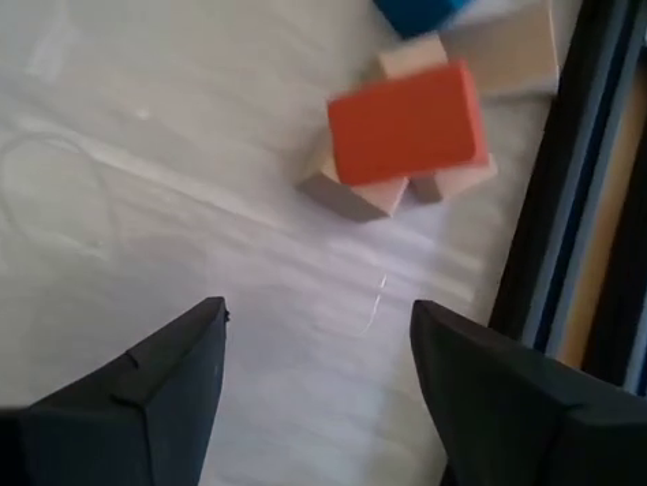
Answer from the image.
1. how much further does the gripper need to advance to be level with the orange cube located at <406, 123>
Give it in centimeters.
5.1 cm.
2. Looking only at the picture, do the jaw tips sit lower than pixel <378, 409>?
No.
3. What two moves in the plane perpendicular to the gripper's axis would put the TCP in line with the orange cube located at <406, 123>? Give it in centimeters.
Right 3.0 cm and up 4.3 cm.
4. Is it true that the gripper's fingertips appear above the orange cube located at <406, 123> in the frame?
No.
